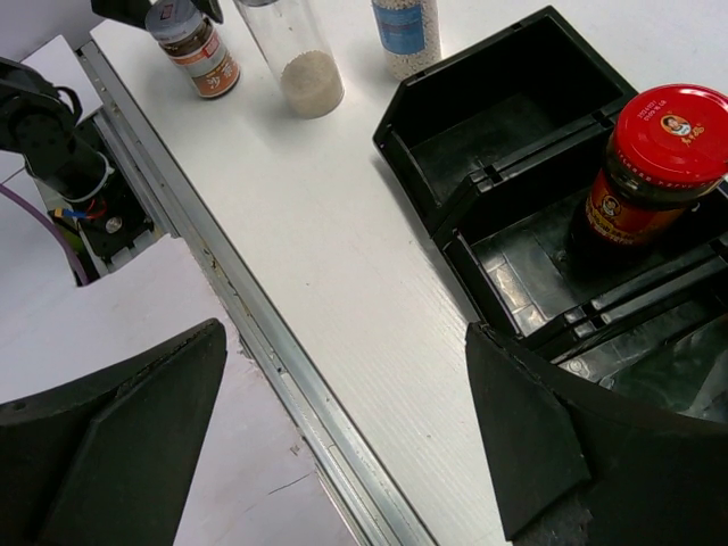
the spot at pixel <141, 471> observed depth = 9 centimetres
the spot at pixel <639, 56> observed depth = 42 centimetres
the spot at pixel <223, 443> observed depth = 38 centimetres
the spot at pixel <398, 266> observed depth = 40 centimetres
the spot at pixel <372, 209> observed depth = 43 centimetres
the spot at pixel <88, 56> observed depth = 64 centimetres
